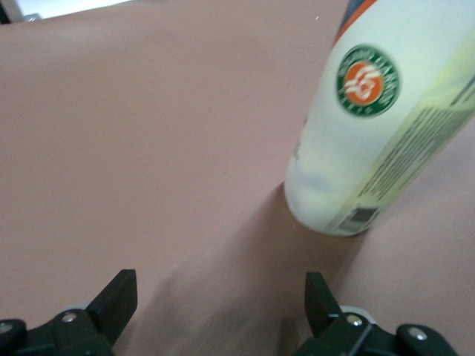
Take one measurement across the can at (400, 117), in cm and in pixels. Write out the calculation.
True size ≈ 6.7 cm
Edges: (318, 87), (453, 137)
Size in pixels = sqrt((453 - 318)^2 + (137 - 87)^2) = 144 px
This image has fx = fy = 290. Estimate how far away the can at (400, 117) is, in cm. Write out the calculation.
Depth = focal length * true size / size in pixels = 290 * 6.7 / 144 = 13.5 cm
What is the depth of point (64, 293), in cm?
16.2
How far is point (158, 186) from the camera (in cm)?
21.5
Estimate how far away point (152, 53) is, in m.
0.33
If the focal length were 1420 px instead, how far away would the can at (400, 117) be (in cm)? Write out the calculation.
Depth = focal length * true size / size in pixels = 1420 * 6.7 / 144 = 66.1 cm
